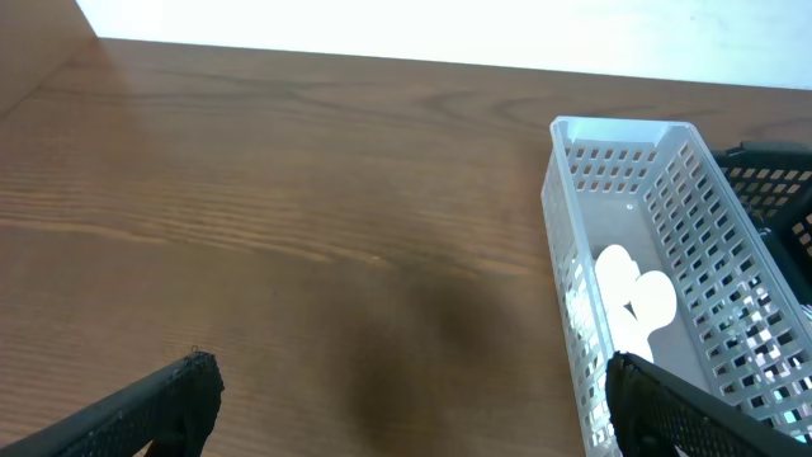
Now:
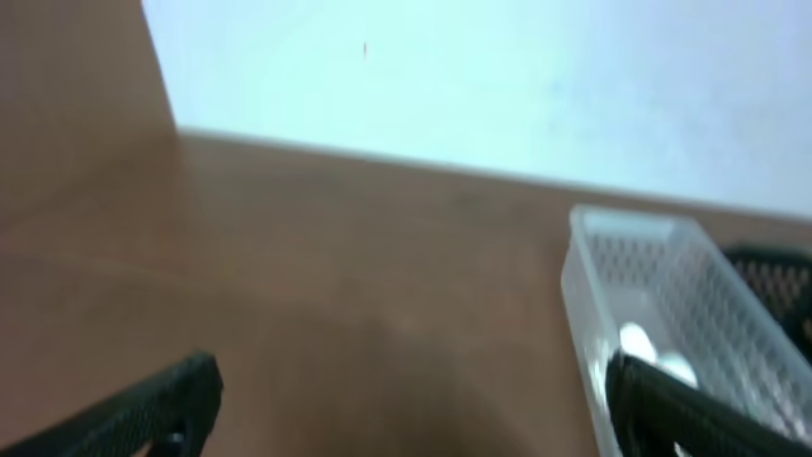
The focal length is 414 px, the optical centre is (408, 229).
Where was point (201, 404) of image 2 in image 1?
on the gripper
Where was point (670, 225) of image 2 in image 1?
[663, 128]
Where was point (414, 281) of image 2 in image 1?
[382, 206]
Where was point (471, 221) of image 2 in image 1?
[445, 127]
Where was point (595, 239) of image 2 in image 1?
[579, 148]
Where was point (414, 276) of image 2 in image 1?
[382, 199]
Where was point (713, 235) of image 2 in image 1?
[712, 124]
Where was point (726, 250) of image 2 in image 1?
[723, 156]
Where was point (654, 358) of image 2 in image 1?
[633, 275]
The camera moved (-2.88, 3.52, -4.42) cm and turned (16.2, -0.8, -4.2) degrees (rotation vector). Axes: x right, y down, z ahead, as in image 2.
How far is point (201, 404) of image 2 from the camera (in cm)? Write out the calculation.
In image 1: it moves with the camera, so can't triangulate
Depth by eye ≈ 8.9 cm
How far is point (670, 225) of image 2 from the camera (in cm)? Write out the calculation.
In image 1: (663, 128)
Lens distortion: small
Corrected for the turn = (663, 128) rotated by (-16.2, 0.8, 4.2) degrees = (668, 265)
Disparity in y = 265 - 225 = 40 px
Pixels from centre = 265 - 229 = 36 px
Depth = (focal length * move down - pixels from centre * move ahead) / disparity = (414 * 3.52 - 36 * (-4.42)) / 40 = (1457.28 - (-159.12)) / 40 = 1616.4 / 40 = 40.4 cm
